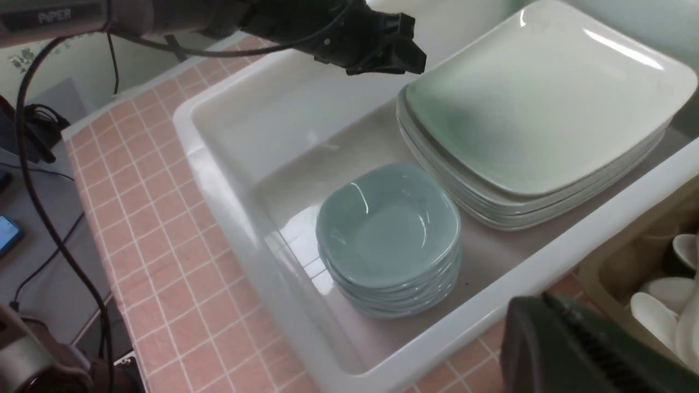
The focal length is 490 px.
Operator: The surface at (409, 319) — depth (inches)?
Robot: 20.0 in or so.
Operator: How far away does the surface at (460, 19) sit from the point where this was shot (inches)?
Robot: About 25.6 in from the camera.
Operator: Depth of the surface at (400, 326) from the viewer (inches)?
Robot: It's 19.9 in away.
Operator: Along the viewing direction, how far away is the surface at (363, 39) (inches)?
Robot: 18.8 in or so.
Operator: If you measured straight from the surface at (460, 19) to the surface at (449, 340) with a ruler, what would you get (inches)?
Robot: 18.0 in
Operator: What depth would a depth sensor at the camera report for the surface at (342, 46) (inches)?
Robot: Approximately 18.5 in.
